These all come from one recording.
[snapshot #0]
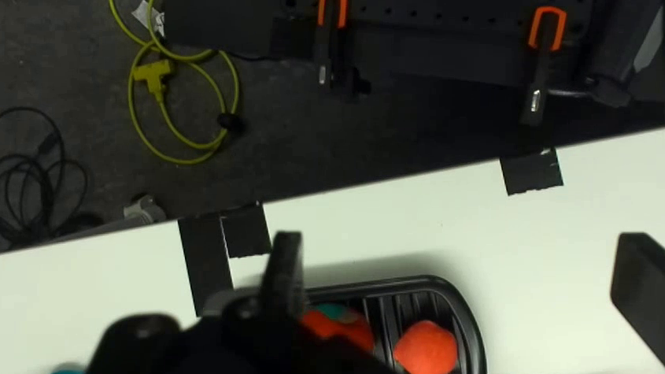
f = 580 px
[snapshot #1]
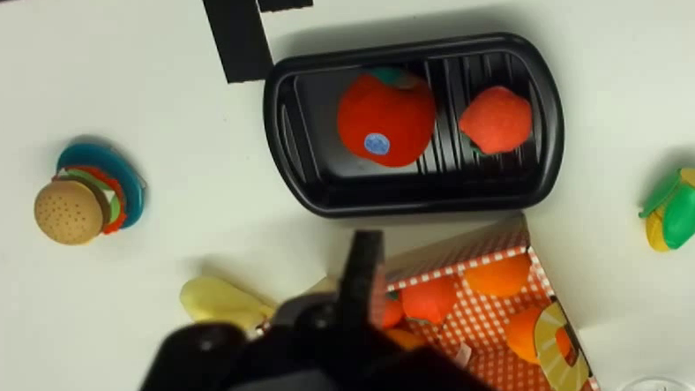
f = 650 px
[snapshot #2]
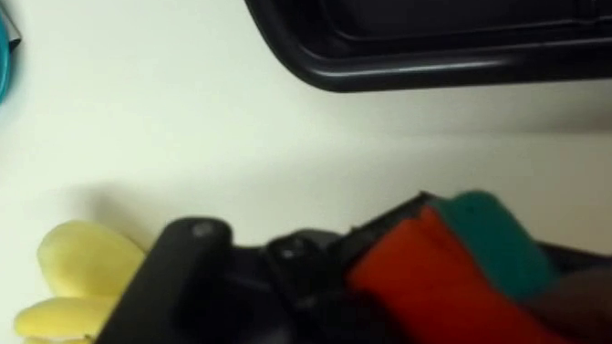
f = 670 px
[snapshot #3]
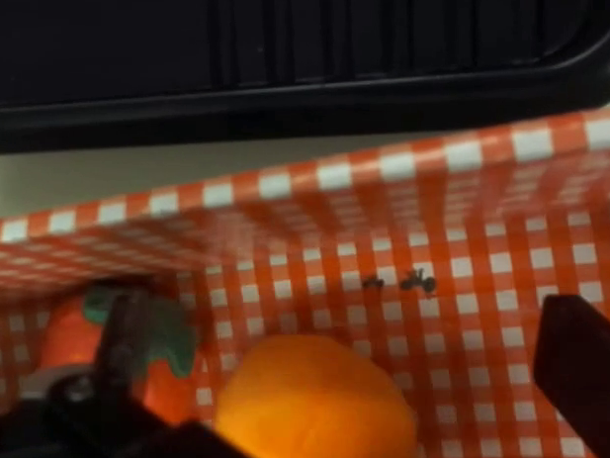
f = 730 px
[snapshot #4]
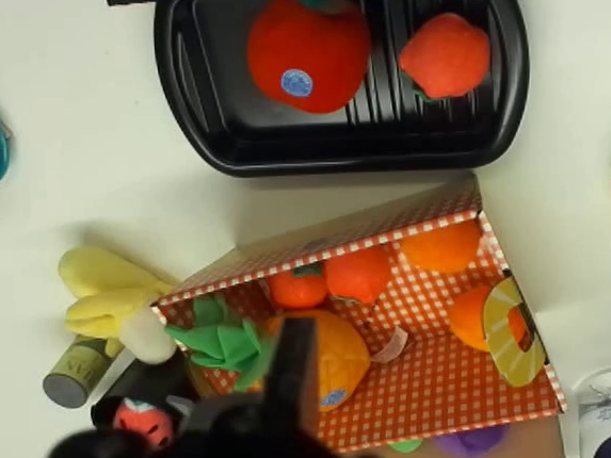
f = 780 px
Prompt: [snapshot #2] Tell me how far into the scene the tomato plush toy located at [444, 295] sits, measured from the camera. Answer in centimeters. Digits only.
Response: 10.5

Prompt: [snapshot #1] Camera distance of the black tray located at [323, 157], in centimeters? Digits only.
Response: 61.6

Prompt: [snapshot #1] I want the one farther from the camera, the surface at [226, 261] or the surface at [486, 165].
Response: surface at [226, 261]

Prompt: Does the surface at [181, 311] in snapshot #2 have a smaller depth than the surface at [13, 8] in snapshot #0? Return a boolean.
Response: True

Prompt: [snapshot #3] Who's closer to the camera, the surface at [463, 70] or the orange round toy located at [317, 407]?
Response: orange round toy located at [317, 407]

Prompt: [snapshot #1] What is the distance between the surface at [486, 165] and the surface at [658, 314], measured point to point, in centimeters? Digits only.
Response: 21.9

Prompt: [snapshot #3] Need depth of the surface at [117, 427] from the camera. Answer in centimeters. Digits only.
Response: 10.2

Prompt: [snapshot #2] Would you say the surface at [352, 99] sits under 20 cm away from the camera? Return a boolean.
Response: False

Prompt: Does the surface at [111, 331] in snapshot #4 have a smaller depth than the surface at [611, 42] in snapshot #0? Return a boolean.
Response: False

